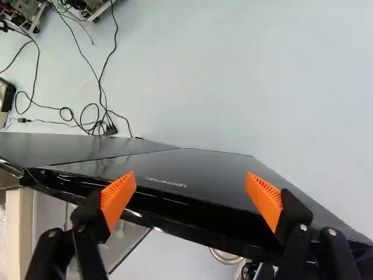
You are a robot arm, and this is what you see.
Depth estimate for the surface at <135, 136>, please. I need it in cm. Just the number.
113.0
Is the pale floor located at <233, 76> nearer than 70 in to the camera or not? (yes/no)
Yes
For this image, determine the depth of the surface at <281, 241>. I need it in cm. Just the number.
11.2
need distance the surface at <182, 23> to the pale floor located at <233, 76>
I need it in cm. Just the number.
53.8
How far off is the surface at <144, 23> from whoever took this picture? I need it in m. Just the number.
1.062
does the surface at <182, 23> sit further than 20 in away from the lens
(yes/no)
Yes
